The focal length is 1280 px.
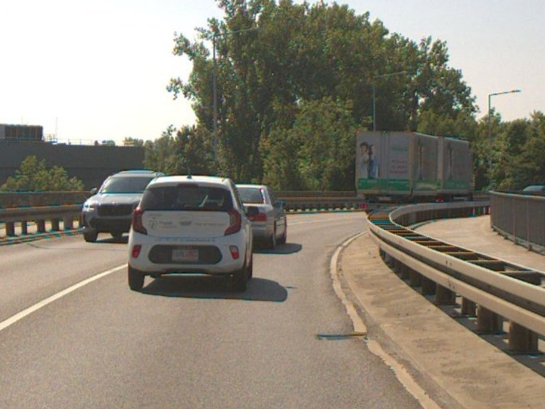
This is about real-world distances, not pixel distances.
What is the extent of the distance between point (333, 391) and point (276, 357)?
1640 mm

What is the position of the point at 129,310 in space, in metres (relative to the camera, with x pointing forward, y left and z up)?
(13.94, 1.55, -1.10)

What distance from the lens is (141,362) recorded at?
10050 mm

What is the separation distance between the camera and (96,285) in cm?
1697

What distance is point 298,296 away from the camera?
16201 mm

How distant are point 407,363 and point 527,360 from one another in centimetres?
99

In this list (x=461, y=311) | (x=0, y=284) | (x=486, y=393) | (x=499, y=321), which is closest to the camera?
(x=486, y=393)

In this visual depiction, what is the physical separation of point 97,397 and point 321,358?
2.66 m

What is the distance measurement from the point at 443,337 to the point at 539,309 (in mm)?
2548

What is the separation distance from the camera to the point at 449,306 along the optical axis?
13459 mm

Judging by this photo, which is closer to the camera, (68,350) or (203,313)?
(68,350)

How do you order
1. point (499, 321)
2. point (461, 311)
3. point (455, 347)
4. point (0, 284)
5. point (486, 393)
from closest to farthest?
point (486, 393), point (455, 347), point (499, 321), point (461, 311), point (0, 284)

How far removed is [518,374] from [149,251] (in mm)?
7947

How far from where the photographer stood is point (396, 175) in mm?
56296

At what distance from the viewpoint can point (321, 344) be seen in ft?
37.8

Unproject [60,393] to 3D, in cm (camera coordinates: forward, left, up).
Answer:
(844, 140, -119)

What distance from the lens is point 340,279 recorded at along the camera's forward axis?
734 inches

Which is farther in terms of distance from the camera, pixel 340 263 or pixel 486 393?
pixel 340 263

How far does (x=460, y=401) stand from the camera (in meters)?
8.63

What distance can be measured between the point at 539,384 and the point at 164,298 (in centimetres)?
781

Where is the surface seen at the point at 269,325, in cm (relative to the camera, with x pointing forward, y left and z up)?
(1279, 3, -114)

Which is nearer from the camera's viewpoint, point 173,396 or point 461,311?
point 173,396

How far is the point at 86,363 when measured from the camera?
988 cm
